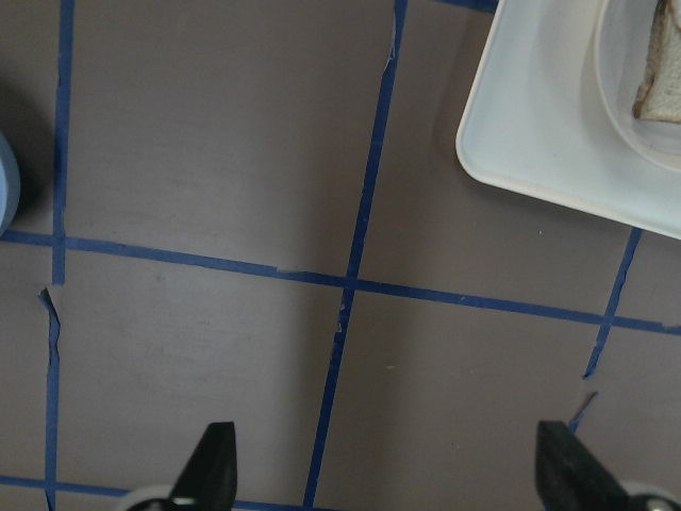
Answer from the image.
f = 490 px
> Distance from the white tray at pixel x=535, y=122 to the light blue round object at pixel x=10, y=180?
around 39.8 cm
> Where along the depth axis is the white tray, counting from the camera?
around 40.0 cm
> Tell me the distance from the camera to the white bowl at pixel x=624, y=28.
around 38.5 cm
